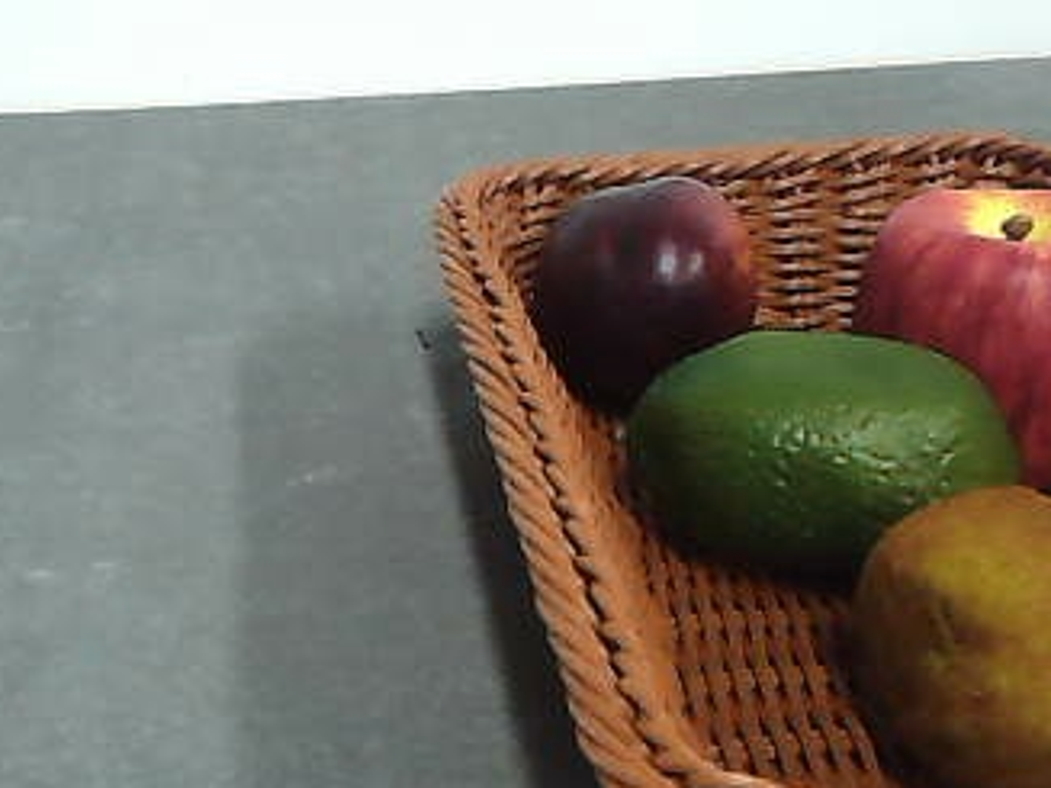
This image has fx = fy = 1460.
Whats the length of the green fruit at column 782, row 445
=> 84 mm
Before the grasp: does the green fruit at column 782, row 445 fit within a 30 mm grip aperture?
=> Nope
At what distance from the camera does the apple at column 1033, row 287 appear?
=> 332 mm
